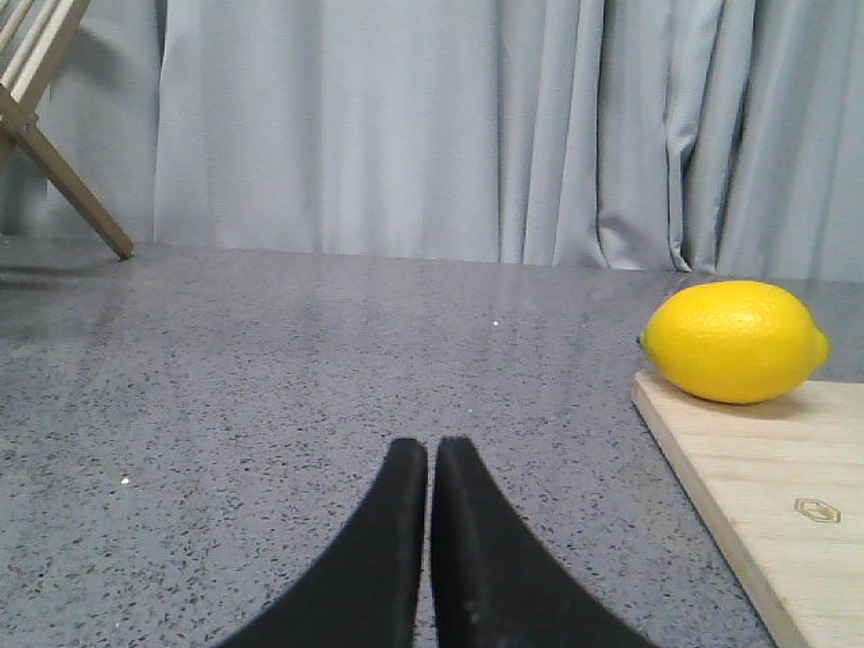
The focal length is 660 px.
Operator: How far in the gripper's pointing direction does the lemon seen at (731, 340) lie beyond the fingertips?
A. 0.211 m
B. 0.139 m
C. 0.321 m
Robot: A.
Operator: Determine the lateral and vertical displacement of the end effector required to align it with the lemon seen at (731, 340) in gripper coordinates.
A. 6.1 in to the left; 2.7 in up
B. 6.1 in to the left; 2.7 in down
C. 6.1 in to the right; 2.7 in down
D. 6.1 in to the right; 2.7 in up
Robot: C.
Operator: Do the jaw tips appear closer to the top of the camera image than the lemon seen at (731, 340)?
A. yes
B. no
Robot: B.
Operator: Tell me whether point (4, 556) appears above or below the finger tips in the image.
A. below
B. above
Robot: A.
